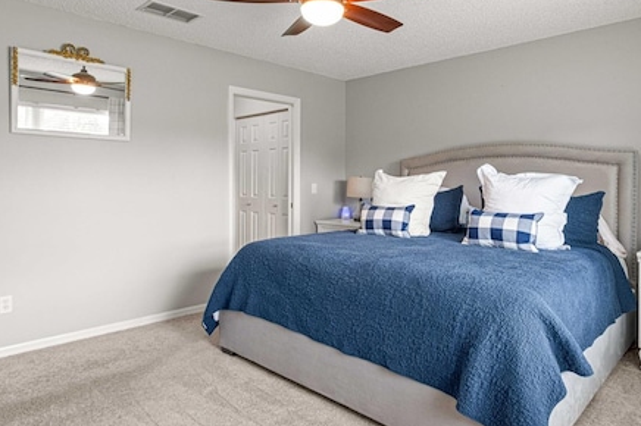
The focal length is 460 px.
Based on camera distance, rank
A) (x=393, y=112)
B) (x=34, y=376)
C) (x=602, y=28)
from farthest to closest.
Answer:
(x=393, y=112)
(x=602, y=28)
(x=34, y=376)

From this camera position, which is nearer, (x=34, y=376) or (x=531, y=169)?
(x=34, y=376)

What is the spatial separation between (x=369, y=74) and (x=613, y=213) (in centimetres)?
290

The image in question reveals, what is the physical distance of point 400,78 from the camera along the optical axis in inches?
194

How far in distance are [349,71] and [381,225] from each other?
2.21 meters

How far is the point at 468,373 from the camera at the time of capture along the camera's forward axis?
1.83 metres

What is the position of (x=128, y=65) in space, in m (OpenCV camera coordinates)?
(-1.58, -1.23, 3.76)

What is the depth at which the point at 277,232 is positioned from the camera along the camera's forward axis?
18.2 ft

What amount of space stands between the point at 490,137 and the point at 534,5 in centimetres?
135

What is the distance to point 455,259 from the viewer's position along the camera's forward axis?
97.6 inches

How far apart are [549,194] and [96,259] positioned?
11.2 ft

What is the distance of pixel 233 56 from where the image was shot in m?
4.45

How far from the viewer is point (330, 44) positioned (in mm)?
4098

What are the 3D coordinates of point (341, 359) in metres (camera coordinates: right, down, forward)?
(0.12, 0.76, 2.44)

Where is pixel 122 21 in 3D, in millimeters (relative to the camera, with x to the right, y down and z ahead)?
(-1568, -1530, 3602)

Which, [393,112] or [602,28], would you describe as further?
[393,112]

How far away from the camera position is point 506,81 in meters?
4.07

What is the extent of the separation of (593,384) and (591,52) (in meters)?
2.56

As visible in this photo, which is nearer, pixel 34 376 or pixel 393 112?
pixel 34 376

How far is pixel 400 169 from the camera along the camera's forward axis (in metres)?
4.94

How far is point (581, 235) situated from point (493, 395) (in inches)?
72.0

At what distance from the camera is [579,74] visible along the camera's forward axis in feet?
11.9

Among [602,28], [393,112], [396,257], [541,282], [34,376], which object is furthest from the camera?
[393,112]
